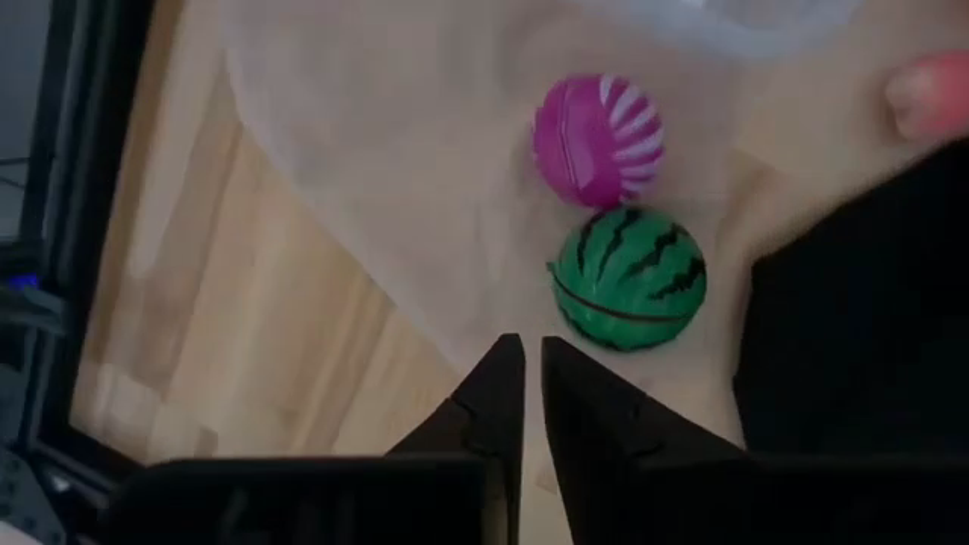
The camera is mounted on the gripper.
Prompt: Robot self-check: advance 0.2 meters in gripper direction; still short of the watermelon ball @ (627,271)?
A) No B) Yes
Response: A)

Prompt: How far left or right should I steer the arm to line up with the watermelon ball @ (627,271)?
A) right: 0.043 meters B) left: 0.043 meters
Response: A)

